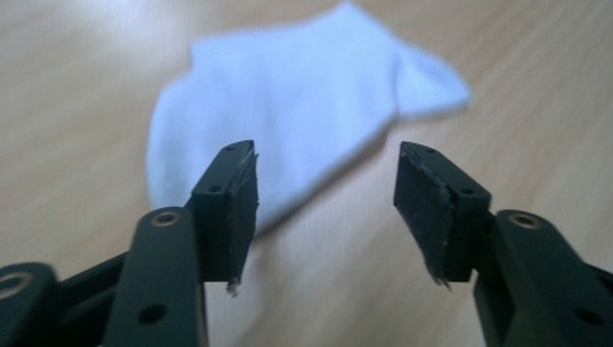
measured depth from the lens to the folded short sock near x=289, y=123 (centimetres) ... 15.0
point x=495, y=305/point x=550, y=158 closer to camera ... point x=495, y=305
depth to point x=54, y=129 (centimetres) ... 15.6
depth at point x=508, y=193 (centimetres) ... 14.2
